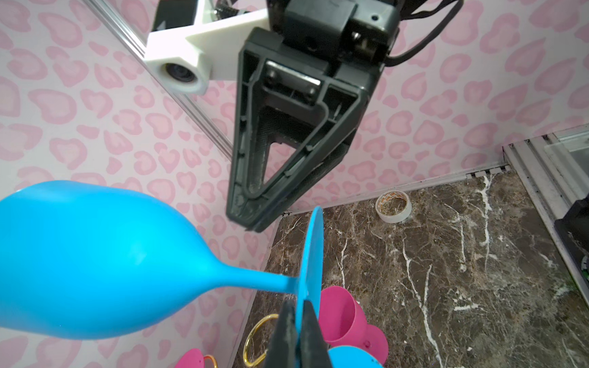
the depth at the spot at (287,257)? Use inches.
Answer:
about 29.8 in
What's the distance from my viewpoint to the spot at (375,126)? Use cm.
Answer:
about 63.5 cm
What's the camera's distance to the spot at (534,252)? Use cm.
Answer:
about 41.3 cm
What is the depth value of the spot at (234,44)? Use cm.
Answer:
about 14.3 cm
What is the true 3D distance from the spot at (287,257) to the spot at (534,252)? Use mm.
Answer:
about 586 mm
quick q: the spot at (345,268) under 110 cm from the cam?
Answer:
yes
